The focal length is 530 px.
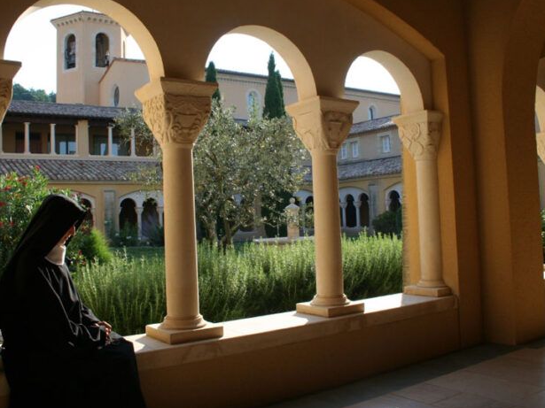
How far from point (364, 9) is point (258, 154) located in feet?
33.9

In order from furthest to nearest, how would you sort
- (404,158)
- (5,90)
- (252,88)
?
(252,88) > (404,158) > (5,90)

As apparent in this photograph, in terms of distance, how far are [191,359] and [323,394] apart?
1.23m

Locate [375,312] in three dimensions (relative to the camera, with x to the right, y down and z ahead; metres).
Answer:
(0.91, 0.97, 4.73)

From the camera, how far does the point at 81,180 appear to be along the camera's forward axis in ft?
70.4

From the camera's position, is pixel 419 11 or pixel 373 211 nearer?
pixel 419 11

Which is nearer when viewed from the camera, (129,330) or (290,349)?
(290,349)

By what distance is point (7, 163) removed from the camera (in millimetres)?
20860

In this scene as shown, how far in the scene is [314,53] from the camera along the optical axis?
182 inches

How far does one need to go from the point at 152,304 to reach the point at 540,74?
568 centimetres

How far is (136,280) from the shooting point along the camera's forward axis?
5.95 m

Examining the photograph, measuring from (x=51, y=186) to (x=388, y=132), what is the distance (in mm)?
17520

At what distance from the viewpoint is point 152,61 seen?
3812mm

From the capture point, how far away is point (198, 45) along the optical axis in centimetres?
391

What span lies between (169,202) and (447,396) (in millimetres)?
2516

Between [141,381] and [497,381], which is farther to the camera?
[497,381]

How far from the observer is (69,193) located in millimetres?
9047

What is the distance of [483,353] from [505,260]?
95cm

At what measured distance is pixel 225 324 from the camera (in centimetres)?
419

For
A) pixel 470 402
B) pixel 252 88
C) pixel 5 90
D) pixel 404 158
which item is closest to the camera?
pixel 5 90

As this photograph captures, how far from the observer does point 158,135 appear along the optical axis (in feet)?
12.5

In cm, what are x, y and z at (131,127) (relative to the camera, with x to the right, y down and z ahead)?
(-500, -273, 1857)

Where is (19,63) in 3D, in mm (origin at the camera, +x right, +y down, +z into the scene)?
(-1522, -846, 3120)
